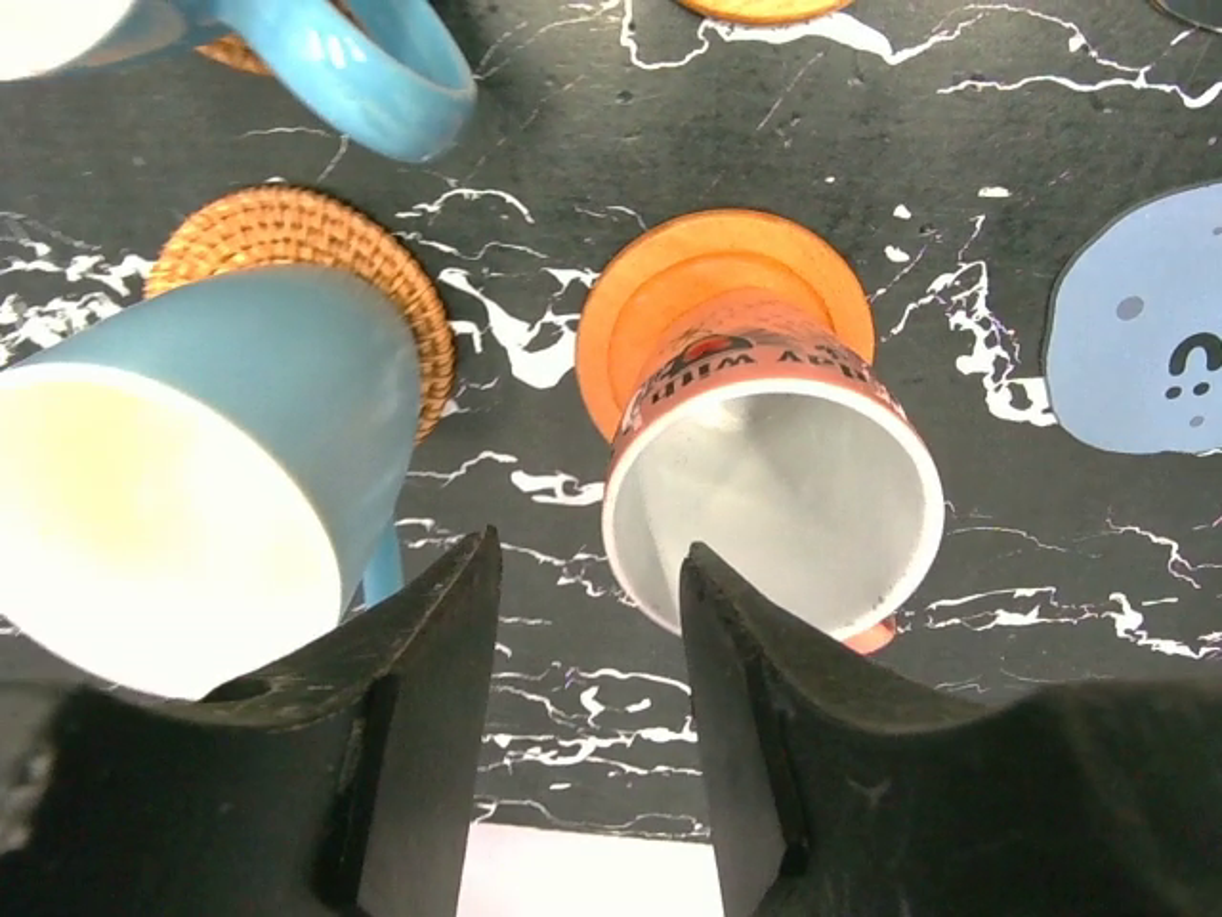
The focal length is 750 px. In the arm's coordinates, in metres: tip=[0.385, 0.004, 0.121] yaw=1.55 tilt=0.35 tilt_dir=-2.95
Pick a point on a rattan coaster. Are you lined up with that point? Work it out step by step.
Rattan coaster: at (252, 228)
Where the gripper would land: (617, 368)
Error right in the picture ≈ -0.109 m
Error up in the picture ≈ 0.040 m
Picture right, in the arm's axes = (cos(yaw), sin(yaw)) = (cos(1.55), sin(1.55)) = (0.021, 1.000)
Picture up, in the arm's axes = (-sin(yaw), cos(yaw)) = (-1.000, 0.021)
Move = error right * picture right + error up * picture up = -0.109 * (0.021, 1.000) + 0.040 * (-1.000, 0.021) = (-0.042, -0.108) m
Target = tip + move = (0.385, 0.004) + (-0.042, -0.108) = (0.343, -0.104) m
Distance to move = sqrt((-0.042)^2 + (-0.108)^2) = 0.116 m
Lined up (within 0.02 m)? 0.116 >= 0.02, so no
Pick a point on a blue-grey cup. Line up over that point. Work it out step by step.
Blue-grey cup: at (235, 514)
Where the gripper would land: (617, 368)
Error right in the picture ≈ -0.093 m
Error up in the picture ≈ -0.016 m
Picture right, in the arm's axes = (cos(yaw), sin(yaw)) = (cos(1.55), sin(1.55)) = (0.021, 1.000)
Picture up, in the arm's axes = (-sin(yaw), cos(yaw)) = (-1.000, 0.021)
Move = error right * picture right + error up * picture up = -0.093 * (0.021, 1.000) + (-0.016) * (-1.000, 0.021) = (0.014, -0.093) m
Target = tip + move = (0.385, 0.004) + (0.014, -0.093) = (0.399, -0.089) m
Distance to move = sqrt(0.014^2 + (-0.093)^2) = 0.094 m
Already lined up (within 0.02 m)? 0.094 >= 0.02, so no
